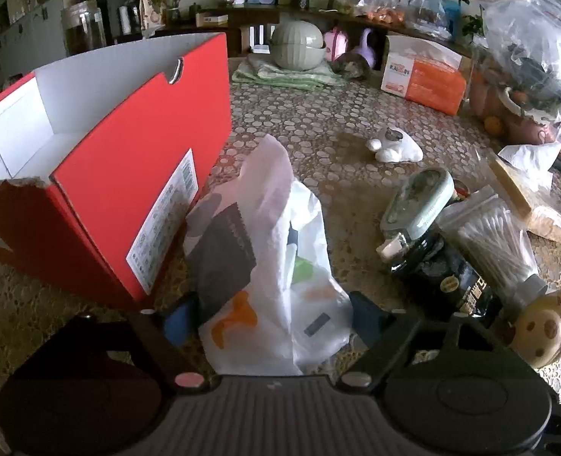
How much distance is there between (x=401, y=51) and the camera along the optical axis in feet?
1.221

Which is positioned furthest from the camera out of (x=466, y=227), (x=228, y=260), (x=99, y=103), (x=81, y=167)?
(x=99, y=103)

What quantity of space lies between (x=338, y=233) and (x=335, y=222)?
0.011m

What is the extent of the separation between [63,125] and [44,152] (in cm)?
4.9

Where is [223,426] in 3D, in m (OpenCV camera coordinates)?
(-0.011, 0.039, 0.045)

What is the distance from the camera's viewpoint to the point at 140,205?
139 mm

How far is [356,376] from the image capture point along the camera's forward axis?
6.1 centimetres

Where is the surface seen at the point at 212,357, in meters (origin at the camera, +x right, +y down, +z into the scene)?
(-0.031, 0.060, 0.119)

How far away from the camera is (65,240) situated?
4.00 inches

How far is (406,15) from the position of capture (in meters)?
1.130

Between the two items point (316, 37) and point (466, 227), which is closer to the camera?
point (466, 227)

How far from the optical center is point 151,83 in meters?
0.129

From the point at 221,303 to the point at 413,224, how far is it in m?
0.126

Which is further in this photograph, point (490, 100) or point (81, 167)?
point (490, 100)

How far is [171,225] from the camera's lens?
0.593 ft

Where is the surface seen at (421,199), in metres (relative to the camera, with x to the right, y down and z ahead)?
(0.097, -0.020, 0.180)

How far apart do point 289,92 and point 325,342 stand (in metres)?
0.349

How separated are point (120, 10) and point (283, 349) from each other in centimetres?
240.6

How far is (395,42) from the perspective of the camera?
0.374 meters

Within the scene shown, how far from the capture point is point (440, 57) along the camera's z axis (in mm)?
356

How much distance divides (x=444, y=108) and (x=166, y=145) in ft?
1.388

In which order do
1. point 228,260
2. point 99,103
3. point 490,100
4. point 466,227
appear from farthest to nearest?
point 490,100 → point 99,103 → point 466,227 → point 228,260

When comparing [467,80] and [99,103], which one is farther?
[467,80]
